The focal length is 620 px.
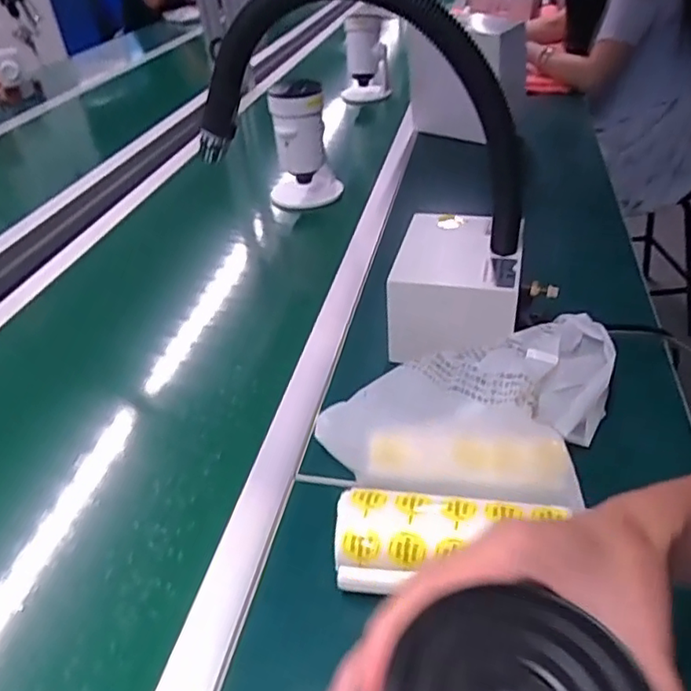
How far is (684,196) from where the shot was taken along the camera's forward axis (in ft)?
5.050

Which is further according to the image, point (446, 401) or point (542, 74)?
point (542, 74)

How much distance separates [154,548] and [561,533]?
359mm

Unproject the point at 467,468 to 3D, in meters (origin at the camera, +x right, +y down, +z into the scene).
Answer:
(0.099, 0.099, 0.499)

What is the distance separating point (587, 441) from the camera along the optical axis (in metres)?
0.546

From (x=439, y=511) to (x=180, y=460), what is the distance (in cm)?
26.0

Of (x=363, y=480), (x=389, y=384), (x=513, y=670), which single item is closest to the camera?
(x=513, y=670)

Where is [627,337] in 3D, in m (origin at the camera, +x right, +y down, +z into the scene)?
(0.303, -0.009, 0.663)

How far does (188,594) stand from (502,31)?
3.221 feet

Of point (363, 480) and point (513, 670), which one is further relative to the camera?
point (363, 480)

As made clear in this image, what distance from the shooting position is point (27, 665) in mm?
431

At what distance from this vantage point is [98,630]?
44.8 cm

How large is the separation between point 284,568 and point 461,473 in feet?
0.523

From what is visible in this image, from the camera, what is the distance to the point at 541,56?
4.285 ft

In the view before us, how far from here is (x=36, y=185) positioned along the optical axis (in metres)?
1.944

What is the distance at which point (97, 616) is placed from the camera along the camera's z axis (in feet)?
1.502

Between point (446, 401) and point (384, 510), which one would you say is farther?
point (446, 401)

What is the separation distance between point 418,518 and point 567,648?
0.768ft

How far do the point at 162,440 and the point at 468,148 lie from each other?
0.853 m

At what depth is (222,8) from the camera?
1544 millimetres

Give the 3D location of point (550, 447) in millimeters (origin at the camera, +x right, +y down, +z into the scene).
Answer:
(167, 83, 502)

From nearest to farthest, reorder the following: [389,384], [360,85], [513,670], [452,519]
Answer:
[513,670] < [452,519] < [389,384] < [360,85]

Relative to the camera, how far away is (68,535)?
52.1cm
